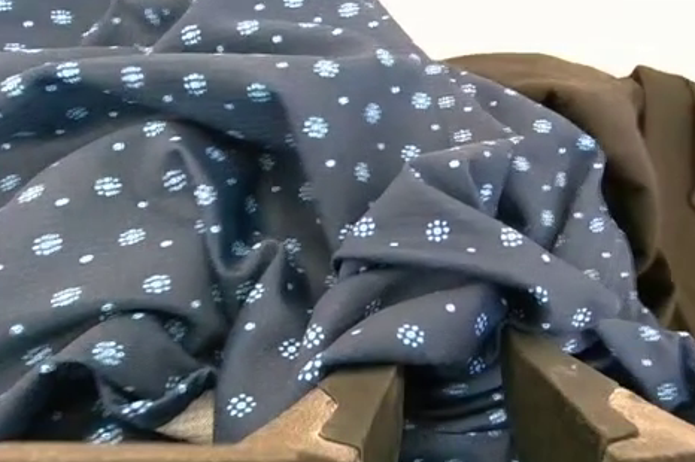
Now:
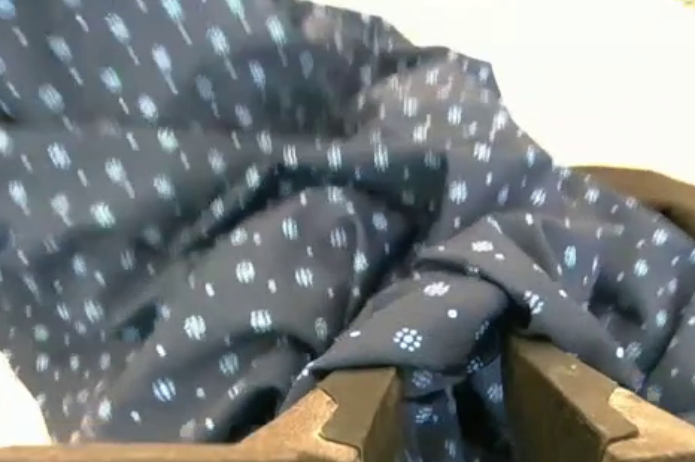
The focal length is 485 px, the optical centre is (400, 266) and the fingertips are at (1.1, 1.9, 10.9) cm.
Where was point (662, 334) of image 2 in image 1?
[550, 233]
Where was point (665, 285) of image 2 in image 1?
[551, 181]
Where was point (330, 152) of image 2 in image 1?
[126, 73]
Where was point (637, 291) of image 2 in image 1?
[520, 191]
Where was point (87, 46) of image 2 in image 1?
out of view
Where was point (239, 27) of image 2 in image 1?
out of view
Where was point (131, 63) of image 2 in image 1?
out of view
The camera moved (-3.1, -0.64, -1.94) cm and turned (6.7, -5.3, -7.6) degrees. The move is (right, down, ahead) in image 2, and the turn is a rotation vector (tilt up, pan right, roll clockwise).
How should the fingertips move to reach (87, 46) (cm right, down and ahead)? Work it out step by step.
Match in image 1: out of view, so can't triangulate
Depth ≈ 15.8 cm
Right of the camera ≈ -10.4 cm
Down from the camera ≈ -7.3 cm
Offset = (right, down, depth) − fingertips = (-10.4, -7.3, 15.8) − (1.1, 1.9, 10.9) = (-11.5, -9.2, 4.9) cm
Is that point where the fingertips would close? no
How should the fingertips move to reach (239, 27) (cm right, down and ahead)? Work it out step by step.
Match in image 1: out of view, so can't triangulate
Depth ≈ 16.4 cm
Right of the camera = (x − centre x) × depth / focal length = (239 − 400) × 16.4 / 485 = -5.4 cm
Down from the camera = (y − centre y) × depth / focal length = (27 − 266) × 16.4 / 485 = -8.1 cm
Offset = (right, down, depth) − fingertips = (-5.4, -8.1, 16.4) − (1.1, 1.9, 10.9) = (-6.5, -10.0, 5.5) cm
Is that point where the fingertips would close? no
